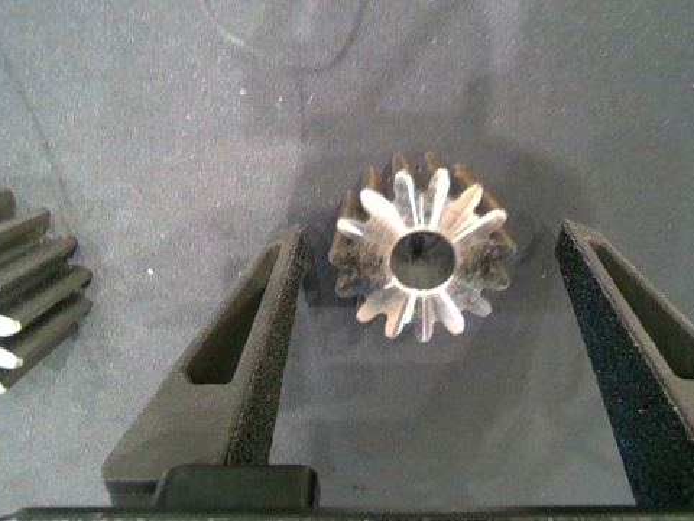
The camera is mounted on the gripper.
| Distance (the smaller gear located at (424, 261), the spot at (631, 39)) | 7.3 cm |
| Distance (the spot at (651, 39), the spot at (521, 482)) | 14.3 cm |
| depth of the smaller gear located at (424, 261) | 11.4 cm |
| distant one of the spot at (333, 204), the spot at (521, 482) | The spot at (521, 482) |
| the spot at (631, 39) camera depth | 10.6 cm |
